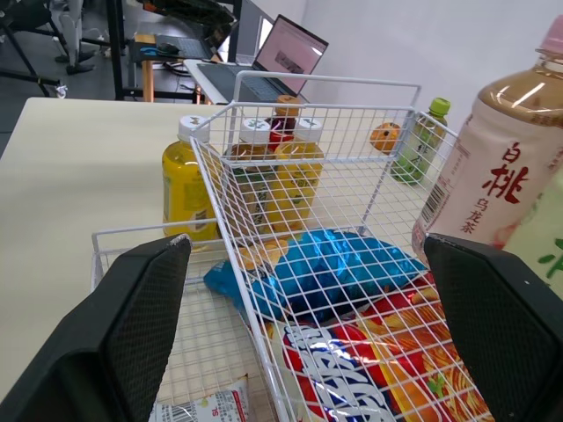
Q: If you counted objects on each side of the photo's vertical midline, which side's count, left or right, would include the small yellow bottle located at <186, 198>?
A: Left
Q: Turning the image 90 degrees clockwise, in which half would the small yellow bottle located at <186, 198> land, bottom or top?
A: Top
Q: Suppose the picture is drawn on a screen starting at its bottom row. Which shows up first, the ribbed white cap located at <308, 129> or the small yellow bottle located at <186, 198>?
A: The small yellow bottle
